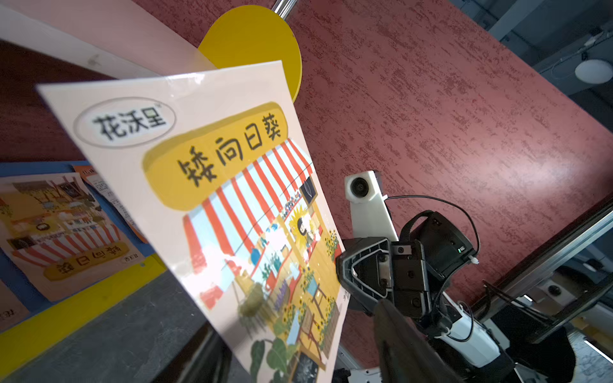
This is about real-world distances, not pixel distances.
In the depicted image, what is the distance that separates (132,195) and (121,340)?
458mm

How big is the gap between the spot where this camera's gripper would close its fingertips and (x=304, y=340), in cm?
2.9

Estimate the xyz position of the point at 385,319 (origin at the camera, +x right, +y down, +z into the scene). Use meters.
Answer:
(0.031, 0.046, 0.082)

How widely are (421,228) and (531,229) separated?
0.57 metres

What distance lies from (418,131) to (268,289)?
0.68 meters

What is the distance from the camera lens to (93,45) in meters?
0.10

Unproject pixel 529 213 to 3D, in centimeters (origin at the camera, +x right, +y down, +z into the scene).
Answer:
(62.5, 6.0, 59.5)

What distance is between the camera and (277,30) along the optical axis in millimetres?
375

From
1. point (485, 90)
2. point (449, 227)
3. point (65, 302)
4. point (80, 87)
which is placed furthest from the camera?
point (485, 90)

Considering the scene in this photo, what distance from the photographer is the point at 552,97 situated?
0.56 metres

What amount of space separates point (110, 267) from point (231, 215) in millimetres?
315

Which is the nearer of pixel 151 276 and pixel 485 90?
pixel 151 276

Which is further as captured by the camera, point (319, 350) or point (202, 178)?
point (319, 350)

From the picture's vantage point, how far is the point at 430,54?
616mm

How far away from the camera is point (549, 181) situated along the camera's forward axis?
1.896 feet

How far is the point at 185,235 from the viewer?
71 millimetres

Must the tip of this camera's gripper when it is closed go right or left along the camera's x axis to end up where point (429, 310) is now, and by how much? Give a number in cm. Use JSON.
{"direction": "right", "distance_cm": 11.3}

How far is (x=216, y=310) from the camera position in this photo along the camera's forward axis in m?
0.07

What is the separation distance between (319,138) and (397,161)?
252mm

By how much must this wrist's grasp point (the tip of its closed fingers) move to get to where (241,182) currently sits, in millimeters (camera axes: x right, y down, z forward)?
(-28, -54, 2)

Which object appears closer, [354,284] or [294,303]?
[294,303]

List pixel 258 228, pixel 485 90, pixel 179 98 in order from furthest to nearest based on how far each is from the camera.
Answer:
pixel 485 90
pixel 258 228
pixel 179 98

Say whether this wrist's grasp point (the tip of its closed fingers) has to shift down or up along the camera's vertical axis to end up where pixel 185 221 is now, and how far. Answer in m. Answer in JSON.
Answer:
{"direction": "up", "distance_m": 0.041}

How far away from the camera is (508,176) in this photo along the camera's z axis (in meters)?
0.60

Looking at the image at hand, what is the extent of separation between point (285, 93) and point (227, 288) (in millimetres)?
123

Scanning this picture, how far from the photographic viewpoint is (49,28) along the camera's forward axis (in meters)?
0.09

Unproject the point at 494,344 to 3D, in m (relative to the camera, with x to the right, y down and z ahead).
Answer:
(0.315, 0.240, 0.357)
